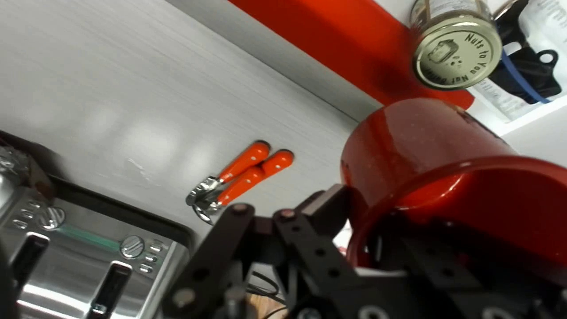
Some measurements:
**Question:** If I'm looking through this camera, how far away is pixel (510, 227)?
A) 3.4 cm B) 15.7 cm C) 1.6 cm D) 7.3 cm
**Answer:** B)

**Question:** Pixel (364, 224) from pixel (510, 227), distance?
A) 8.7 cm B) 3.8 cm C) 5.8 cm D) 2.5 cm
**Answer:** A)

**Question:** What's nearer the camera in this picture, pixel (398, 161) or pixel (340, 81)?
A) pixel (398, 161) B) pixel (340, 81)
**Answer:** A)

**Question:** between pixel (364, 224) and pixel (214, 282) which is further from camera
A) pixel (214, 282) B) pixel (364, 224)
**Answer:** B)

**Question:** Along the viewing direction, how far away is pixel (291, 235)?
A) 5.2 cm B) 23.8 cm C) 2.4 cm D) 11.1 cm
**Answer:** D)

**Question:** How far do you reckon pixel (390, 184) is from pixel (291, 235)?
A) 7.2 cm B) 22.4 cm C) 12.7 cm D) 4.1 cm
**Answer:** D)

**Question:** How far does pixel (390, 184) lie from the point of view of this shot?
A) 7.3 cm B) 4.5 cm C) 2.8 cm D) 11.8 cm
**Answer:** D)

**Question:** Pixel (398, 161) from pixel (340, 81), distance?
A) 29.7 cm B) 14.3 cm
**Answer:** B)

